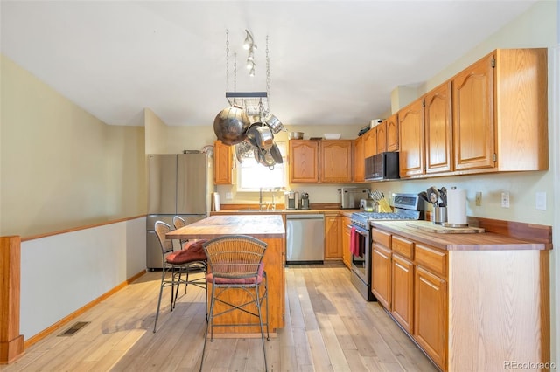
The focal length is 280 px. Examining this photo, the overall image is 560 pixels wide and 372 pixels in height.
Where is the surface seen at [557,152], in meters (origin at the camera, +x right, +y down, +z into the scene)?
(1.72, -0.21, 1.71)

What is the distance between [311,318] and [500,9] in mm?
3040

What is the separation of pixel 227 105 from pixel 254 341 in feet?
11.0

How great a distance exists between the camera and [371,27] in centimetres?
254

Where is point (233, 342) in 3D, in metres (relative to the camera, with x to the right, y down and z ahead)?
(-0.39, 1.31, 2.31)

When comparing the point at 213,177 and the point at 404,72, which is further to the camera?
the point at 213,177

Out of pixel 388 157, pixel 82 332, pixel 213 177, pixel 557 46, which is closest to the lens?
pixel 557 46

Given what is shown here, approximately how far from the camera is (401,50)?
2834 millimetres

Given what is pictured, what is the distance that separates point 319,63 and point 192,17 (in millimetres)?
1433

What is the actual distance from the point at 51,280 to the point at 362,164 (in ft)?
13.7

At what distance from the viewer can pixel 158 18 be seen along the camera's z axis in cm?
254

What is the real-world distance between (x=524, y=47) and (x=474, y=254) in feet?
5.08

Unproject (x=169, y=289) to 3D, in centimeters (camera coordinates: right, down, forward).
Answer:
(-146, 136, 363)

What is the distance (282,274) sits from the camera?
2.42 m

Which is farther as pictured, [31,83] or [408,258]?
[31,83]

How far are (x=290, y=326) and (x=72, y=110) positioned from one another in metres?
4.27

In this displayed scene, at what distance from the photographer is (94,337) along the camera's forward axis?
242 cm

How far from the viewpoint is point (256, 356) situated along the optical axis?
2.12 meters

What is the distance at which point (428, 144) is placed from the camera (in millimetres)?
2562

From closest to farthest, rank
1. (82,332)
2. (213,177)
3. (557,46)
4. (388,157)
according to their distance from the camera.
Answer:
(557,46), (82,332), (388,157), (213,177)

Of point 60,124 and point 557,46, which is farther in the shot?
point 60,124

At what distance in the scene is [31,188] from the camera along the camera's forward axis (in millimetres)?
3381

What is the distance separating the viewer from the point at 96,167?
15.5 feet
